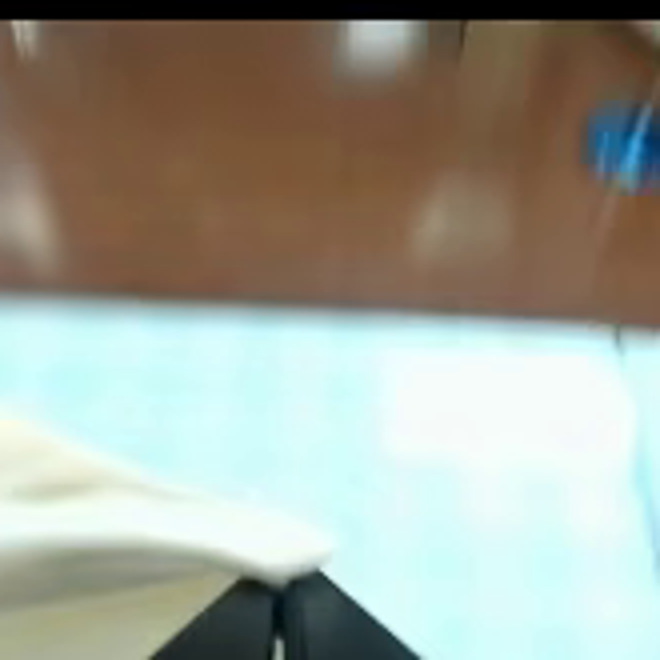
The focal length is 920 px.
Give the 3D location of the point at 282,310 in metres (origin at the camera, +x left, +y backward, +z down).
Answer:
(0.044, -0.837, -0.018)

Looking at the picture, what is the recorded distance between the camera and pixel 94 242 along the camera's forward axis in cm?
87.5

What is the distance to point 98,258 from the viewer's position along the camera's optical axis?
86.2 centimetres

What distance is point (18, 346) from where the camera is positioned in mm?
791

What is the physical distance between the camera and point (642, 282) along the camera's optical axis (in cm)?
88.9

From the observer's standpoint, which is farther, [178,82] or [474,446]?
[178,82]

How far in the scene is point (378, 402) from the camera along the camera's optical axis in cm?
77.8

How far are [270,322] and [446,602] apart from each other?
0.296 metres

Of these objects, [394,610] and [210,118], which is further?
[210,118]

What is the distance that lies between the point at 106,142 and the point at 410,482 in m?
0.497

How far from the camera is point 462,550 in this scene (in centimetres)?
69.6

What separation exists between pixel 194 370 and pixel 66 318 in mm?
130

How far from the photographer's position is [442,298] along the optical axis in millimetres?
859

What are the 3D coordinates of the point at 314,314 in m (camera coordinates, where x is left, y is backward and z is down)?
(0.015, -0.836, -0.014)

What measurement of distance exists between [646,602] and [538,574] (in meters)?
0.078

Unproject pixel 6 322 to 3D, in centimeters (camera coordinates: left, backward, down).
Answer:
(28.9, -80.5, -0.8)

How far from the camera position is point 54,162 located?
94.2 centimetres

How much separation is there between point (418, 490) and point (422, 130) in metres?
0.451

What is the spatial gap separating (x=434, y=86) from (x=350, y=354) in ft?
1.350

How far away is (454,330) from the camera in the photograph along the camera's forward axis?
834mm
